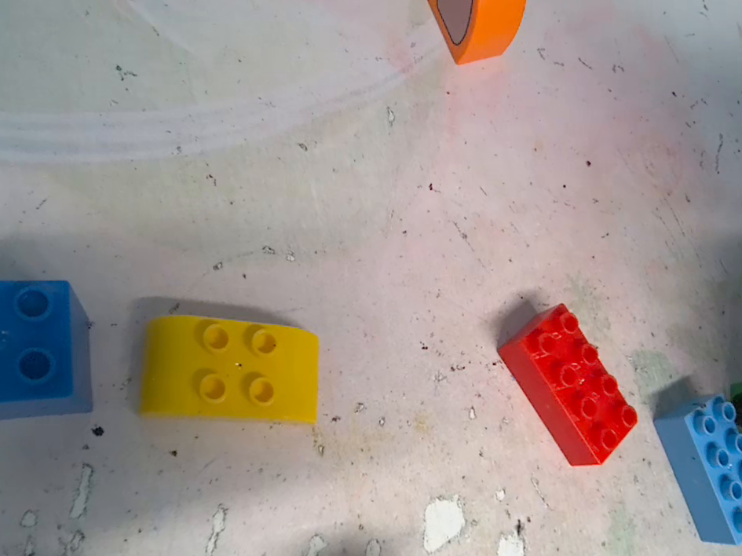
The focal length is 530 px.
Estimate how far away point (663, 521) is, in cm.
26.5
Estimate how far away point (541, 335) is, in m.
0.231
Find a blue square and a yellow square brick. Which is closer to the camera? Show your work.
Blue square: pixel (706, 446), depth: about 25.9 cm
Yellow square brick: pixel (219, 367), depth: about 18.1 cm
Comparison: 18.1 < 25.9
Closer: yellow square brick
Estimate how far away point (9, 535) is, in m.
0.167
